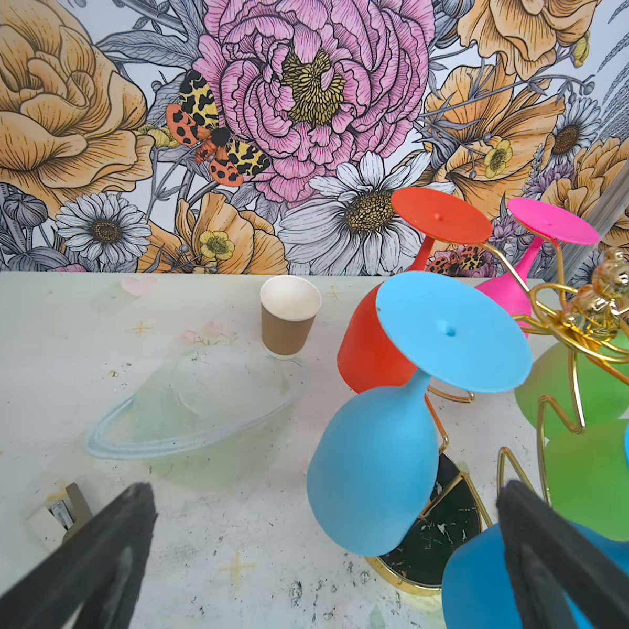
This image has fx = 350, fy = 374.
Operator: fingers to the paper cup seen at (289, 316) how far
Round it.
Robot: approx 39 cm
